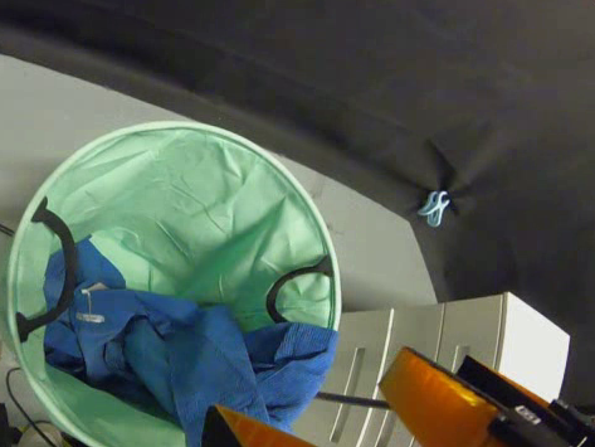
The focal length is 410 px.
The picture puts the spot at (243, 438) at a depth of 11.7 cm.
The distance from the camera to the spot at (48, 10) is 64.6 cm.
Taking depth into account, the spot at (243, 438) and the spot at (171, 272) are 63.9 cm apart.
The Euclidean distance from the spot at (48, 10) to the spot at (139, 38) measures 21.9 cm.
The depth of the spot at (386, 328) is 69.4 cm.
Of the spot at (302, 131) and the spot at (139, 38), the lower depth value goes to the spot at (139, 38).
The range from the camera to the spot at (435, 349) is 58.0 cm.
